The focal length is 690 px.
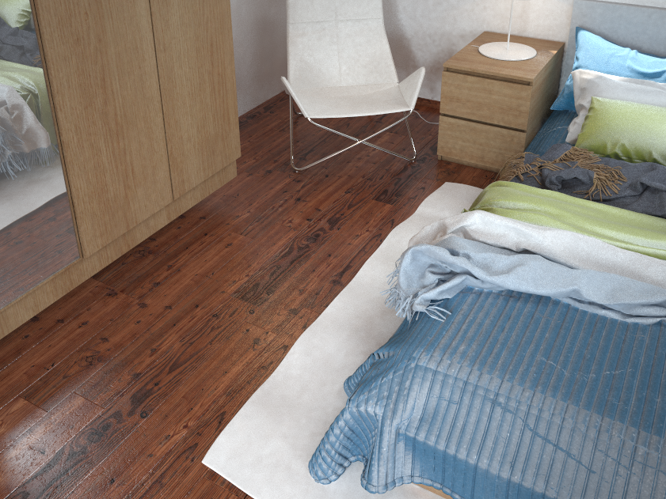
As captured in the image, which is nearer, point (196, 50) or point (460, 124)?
point (196, 50)

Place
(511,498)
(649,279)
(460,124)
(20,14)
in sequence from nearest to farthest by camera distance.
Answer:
(511,498), (20,14), (649,279), (460,124)

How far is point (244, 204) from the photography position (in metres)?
3.11

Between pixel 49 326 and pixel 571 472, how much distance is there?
1720 mm

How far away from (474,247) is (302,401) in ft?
2.28

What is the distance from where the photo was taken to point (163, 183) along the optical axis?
261 cm

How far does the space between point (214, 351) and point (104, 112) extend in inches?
34.0

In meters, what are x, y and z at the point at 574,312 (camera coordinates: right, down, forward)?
(0.69, 0.18, 2.02)

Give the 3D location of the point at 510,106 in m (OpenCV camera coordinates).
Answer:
(0.81, -0.65, 3.10)

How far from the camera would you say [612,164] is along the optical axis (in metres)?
2.60

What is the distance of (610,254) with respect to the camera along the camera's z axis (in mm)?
2139

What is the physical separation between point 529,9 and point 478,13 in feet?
0.90

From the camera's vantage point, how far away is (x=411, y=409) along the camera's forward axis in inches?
71.7

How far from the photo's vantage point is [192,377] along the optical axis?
2252 mm

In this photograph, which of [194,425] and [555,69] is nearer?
[194,425]

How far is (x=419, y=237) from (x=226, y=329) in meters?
0.73

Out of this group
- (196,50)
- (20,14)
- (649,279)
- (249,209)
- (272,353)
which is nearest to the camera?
(20,14)

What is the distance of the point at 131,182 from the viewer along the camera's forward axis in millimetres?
2456

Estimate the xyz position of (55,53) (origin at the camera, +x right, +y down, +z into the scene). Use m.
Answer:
(-0.83, -0.58, 1.99)

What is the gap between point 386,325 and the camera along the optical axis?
240cm

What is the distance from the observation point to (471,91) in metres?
3.16

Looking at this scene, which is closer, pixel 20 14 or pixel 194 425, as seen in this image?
pixel 20 14

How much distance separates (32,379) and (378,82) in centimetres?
216
